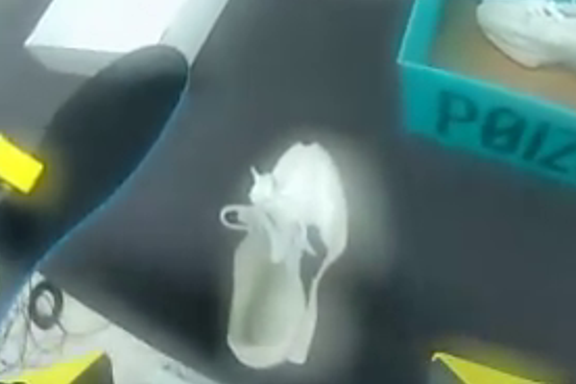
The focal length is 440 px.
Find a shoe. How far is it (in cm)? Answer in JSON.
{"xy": [293, 218], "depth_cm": 49.8}
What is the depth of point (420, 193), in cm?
55.5
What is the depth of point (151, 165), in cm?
69.1
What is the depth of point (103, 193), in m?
0.247
